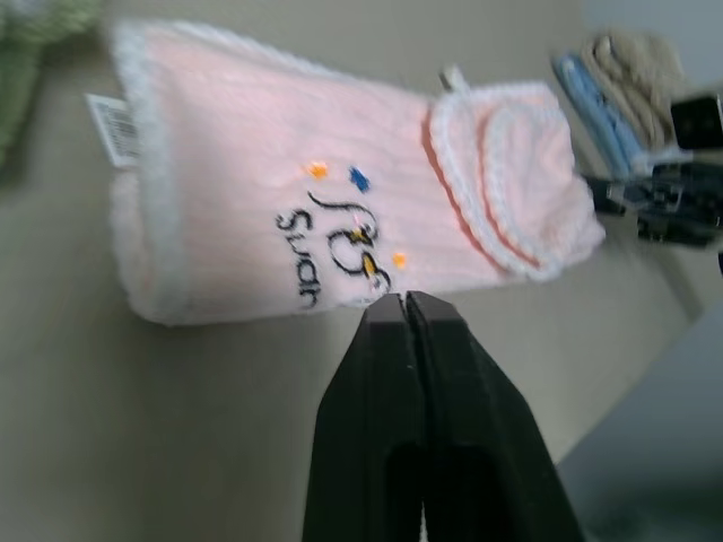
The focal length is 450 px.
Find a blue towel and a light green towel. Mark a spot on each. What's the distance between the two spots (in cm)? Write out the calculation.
Blue towel: pixel (611, 132), depth ≈ 46.9 cm
Light green towel: pixel (31, 23), depth ≈ 12.6 cm
Difference across the image ≈ 36.7 cm
Depth difference = 46.9 - 12.6 = 34.3 cm
Straight-line distance = √(difference across the image² + depth difference²) = √(36.7² + 34.3²) = 50.2 cm
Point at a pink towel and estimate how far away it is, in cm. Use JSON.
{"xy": [295, 185], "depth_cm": 16.9}
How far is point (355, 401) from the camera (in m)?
0.066
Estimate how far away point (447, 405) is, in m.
0.063
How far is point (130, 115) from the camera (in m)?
0.139
